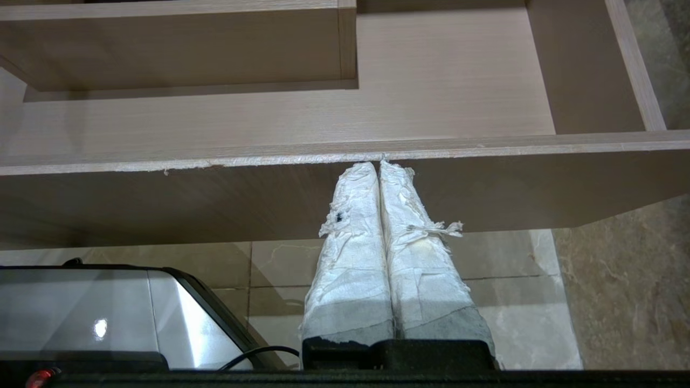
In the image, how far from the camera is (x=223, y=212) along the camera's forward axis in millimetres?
285

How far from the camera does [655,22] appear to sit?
1.372 ft

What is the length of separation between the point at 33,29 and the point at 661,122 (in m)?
0.61

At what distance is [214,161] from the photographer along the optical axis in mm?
202

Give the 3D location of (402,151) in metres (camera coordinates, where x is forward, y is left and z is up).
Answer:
(0.199, -0.033, 0.026)

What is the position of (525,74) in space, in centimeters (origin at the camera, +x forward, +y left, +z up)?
(45.4, -23.9, 16.1)

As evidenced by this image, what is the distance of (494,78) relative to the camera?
45.3 centimetres

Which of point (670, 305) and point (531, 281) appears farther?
point (531, 281)

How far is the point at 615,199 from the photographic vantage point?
292 mm

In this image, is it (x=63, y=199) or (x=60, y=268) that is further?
(x=60, y=268)

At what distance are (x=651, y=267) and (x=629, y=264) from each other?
0.04 m

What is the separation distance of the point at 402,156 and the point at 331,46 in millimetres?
253

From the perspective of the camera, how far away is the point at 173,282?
15.48 inches

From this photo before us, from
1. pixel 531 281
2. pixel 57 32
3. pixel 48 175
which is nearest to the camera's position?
pixel 48 175

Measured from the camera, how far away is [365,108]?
441 millimetres

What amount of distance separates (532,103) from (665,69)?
0.491ft

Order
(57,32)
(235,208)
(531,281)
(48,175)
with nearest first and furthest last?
(48,175) < (235,208) < (57,32) < (531,281)

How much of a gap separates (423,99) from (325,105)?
0.412ft

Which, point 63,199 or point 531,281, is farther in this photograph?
point 531,281

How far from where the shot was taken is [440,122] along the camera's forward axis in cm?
43.4

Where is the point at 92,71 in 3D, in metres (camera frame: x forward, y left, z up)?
(0.418, 0.309, 0.152)

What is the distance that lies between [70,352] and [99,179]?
0.917 feet

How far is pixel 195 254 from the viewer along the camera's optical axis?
0.64 m
